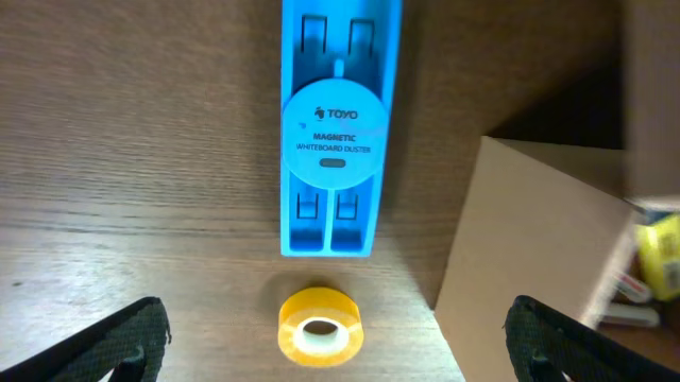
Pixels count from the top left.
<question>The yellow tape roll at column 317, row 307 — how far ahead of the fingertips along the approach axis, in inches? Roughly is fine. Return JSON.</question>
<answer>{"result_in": 4}</answer>
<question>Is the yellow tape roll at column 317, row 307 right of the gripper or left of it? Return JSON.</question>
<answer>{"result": "left"}</answer>
